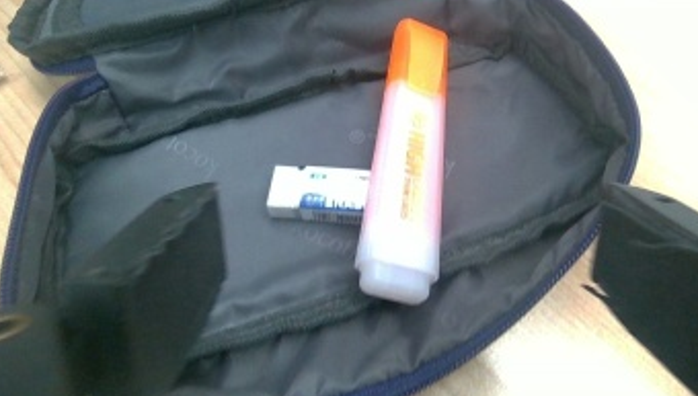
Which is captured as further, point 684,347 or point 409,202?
point 409,202

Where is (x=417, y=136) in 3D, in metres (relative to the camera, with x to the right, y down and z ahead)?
(0.024, -0.022, 0.155)

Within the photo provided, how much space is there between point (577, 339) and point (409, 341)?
62 mm

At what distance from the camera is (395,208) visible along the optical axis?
5.48 inches

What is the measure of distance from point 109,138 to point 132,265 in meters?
0.142

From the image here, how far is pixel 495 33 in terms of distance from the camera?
198mm

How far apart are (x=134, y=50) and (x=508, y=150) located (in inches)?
6.11

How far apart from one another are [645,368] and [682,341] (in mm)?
92

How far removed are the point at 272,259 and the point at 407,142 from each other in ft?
0.204

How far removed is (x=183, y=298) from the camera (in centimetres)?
7.7

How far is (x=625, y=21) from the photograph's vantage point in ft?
0.720

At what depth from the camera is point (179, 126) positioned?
182mm

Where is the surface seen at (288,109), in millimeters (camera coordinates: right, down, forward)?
(-26, -38, 190)

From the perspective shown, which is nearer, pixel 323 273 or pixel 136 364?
pixel 136 364

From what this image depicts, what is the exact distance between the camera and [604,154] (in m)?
0.162

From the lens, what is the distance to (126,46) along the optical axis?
0.593 ft

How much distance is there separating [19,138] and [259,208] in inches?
4.64

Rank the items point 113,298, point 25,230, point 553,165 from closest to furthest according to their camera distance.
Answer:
1. point 113,298
2. point 25,230
3. point 553,165

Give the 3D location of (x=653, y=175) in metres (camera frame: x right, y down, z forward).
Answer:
(0.125, -0.009, 0.177)

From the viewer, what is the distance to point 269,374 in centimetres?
13.4

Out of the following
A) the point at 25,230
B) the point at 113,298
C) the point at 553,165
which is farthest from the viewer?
the point at 553,165

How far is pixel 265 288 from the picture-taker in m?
0.153
